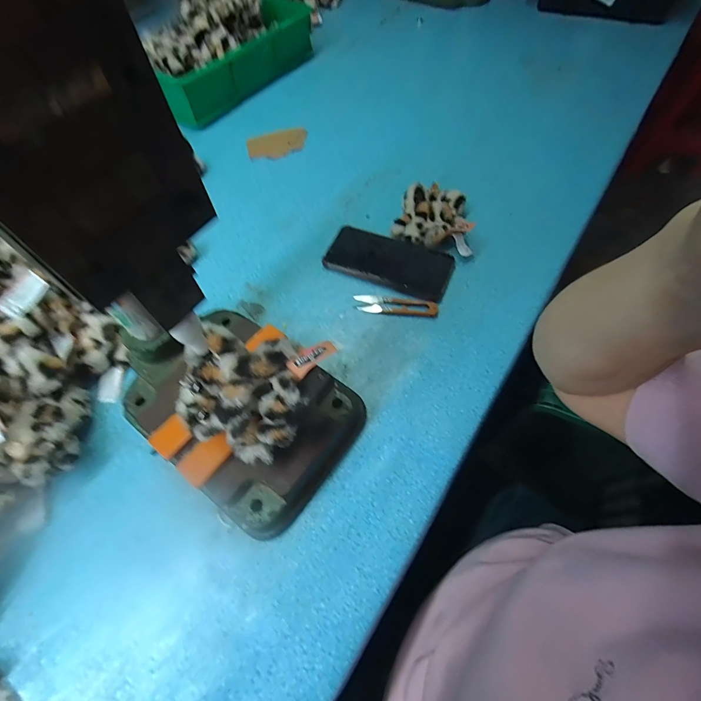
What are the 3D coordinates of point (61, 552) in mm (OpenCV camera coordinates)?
(-262, 183, 321)

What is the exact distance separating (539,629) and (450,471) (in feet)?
0.441

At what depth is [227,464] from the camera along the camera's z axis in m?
0.315

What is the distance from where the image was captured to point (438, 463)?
0.357 m

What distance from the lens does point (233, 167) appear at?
1.950 feet

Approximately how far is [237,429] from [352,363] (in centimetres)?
16.9

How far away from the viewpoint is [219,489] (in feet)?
1.009

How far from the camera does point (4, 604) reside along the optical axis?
0.298 meters

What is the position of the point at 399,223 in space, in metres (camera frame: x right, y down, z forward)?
(0.070, -0.180, 0.502)

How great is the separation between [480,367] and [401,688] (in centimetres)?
34.8

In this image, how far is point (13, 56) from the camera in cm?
10.3

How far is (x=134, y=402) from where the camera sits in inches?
14.45

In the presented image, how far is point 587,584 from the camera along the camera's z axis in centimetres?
23.4

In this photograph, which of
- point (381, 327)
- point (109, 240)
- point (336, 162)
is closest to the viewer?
point (109, 240)

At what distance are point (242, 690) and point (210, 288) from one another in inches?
16.18

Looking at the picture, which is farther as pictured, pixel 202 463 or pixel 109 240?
pixel 202 463

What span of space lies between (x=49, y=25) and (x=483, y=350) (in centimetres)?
41.0

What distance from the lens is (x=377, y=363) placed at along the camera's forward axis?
0.412 meters

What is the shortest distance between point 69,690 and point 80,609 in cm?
5.2

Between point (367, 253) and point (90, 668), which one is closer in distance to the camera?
point (90, 668)

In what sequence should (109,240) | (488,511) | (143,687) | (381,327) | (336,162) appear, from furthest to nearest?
(336,162), (488,511), (381,327), (143,687), (109,240)

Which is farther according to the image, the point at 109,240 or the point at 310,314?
the point at 310,314

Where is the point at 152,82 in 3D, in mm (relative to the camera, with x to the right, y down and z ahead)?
(-77, -104, 137)
